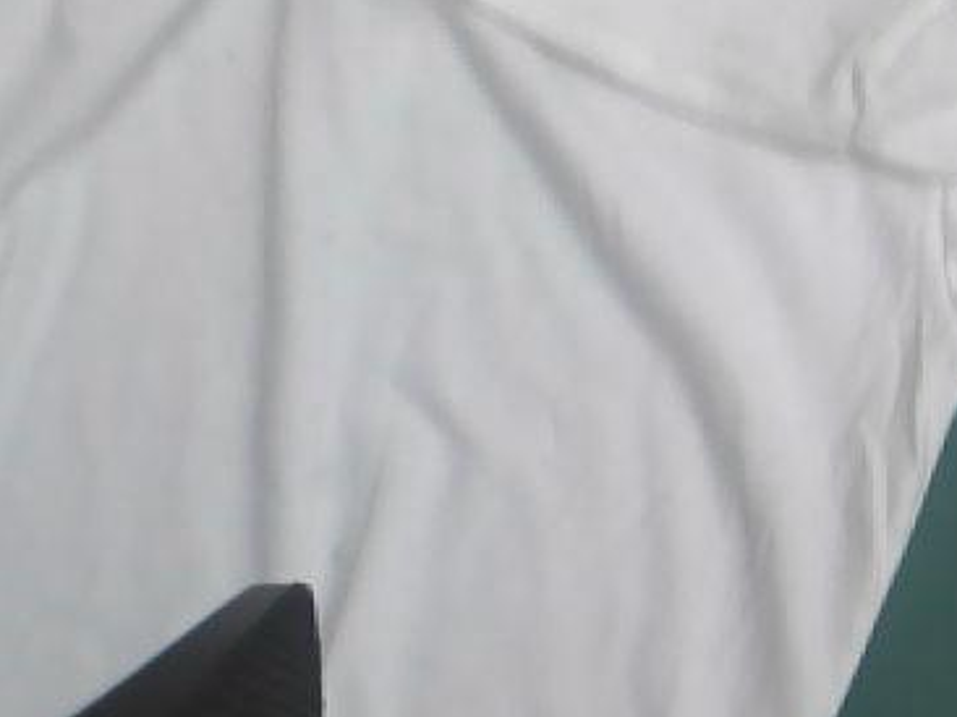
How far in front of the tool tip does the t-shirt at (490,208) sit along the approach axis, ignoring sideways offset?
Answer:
25.9 cm.
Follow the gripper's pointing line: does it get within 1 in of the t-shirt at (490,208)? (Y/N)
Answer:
N.
